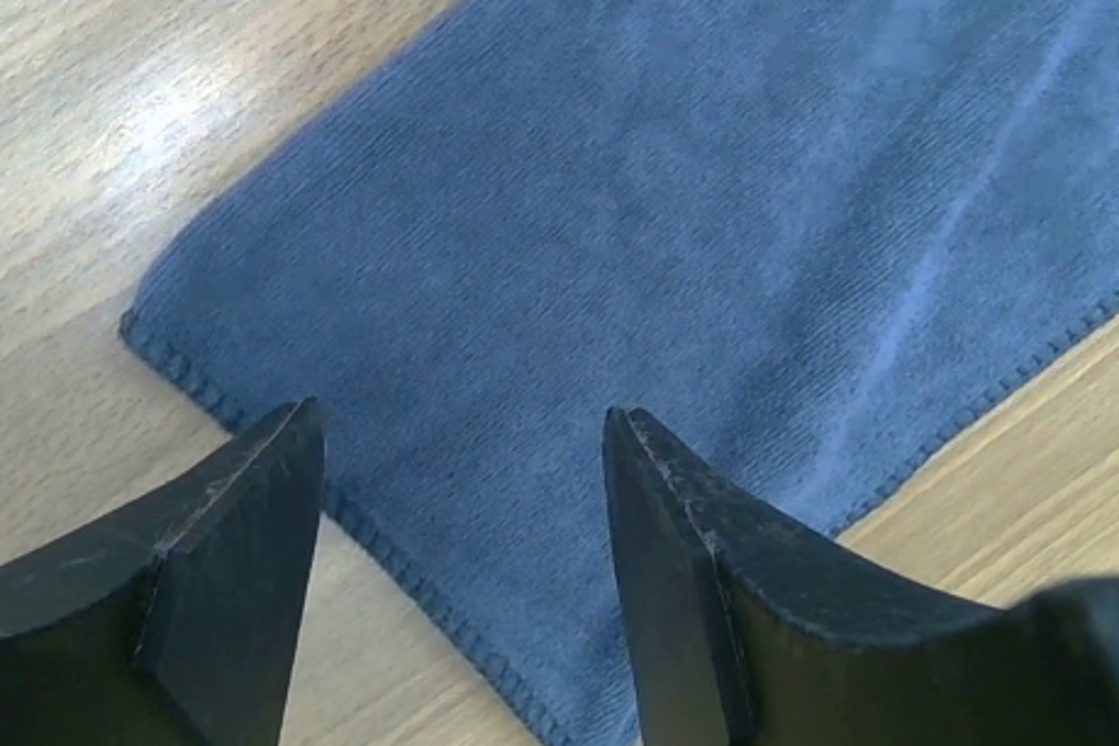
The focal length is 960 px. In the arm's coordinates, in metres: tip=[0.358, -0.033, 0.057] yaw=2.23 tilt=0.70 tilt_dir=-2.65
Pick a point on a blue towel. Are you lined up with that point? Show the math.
Blue towel: at (878, 84)
Going straight down, the gripper lands at: (442, 361)
Gap right in the picture ~ 0.087 m
Gap up in the picture ~ 0.052 m
Picture right, in the arm's axes = (cos(yaw), sin(yaw)) = (cos(2.23), sin(2.23)) = (-0.612, 0.790)
Picture up, in the arm's axes = (-sin(yaw), cos(yaw)) = (-0.790, -0.612)
Move = gap right * picture right + gap up * picture up = 0.087 * (-0.612, 0.790) + 0.052 * (-0.790, -0.612) = (-0.094, 0.037) m
Goal = tip + move = (0.358, -0.033) + (-0.094, 0.037) = (0.264, 0.004) m
Length of the move = sqrt((-0.094)**2 + 0.037**2) = 0.101 m
Lined up (within 0.02 m)? 0.101 >= 0.02, so no
